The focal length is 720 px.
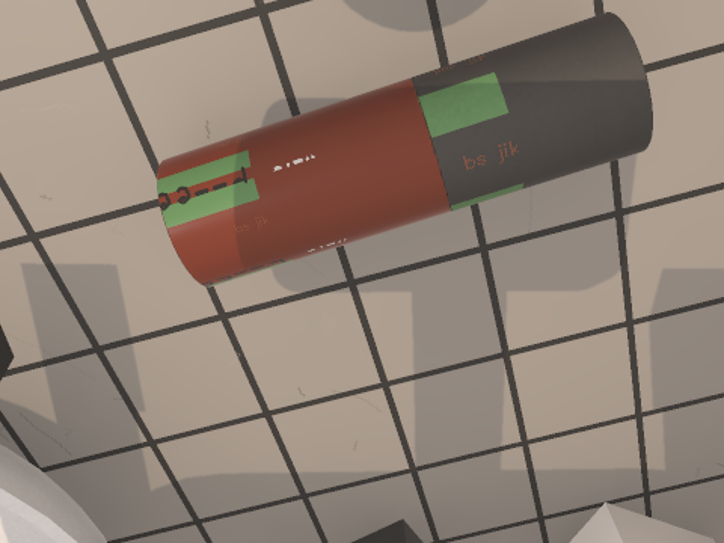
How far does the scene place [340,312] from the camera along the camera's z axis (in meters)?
0.136

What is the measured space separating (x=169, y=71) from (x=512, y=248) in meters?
0.066

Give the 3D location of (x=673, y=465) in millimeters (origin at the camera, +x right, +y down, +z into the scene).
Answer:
(70, 44, 162)

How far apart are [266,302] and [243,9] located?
0.170 feet

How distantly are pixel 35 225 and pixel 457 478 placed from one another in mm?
101

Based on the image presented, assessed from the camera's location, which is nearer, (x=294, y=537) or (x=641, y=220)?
(x=641, y=220)

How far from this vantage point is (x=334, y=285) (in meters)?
0.133

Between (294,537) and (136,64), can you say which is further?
(294,537)

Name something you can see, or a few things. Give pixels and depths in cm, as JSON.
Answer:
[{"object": "battery", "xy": [409, 151], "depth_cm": 10.0}]

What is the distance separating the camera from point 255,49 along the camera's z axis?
0.111 m

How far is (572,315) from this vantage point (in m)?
0.139

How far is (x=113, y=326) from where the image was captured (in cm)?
13.5

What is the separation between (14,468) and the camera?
12.3 centimetres

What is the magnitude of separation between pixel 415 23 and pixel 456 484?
10.0 centimetres

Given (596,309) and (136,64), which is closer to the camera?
(136,64)

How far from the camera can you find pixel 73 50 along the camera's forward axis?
0.362 ft

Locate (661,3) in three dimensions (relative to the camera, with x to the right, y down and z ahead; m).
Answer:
(0.046, -0.041, 0.111)

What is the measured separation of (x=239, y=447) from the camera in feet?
0.498
